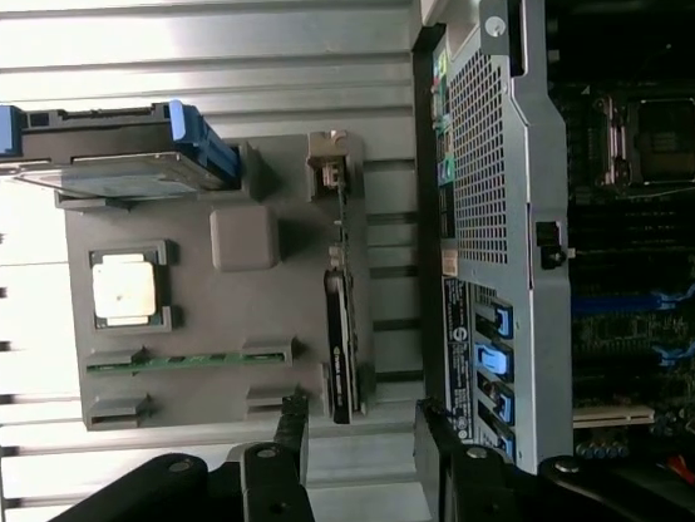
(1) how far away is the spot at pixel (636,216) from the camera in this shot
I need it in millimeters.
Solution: Somewhere near 357 mm.
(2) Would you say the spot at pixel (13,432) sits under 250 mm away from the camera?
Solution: No
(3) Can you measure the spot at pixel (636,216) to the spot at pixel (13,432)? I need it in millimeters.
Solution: My estimate is 487 mm.
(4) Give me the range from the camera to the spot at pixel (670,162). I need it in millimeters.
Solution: I'd estimate 356 mm.
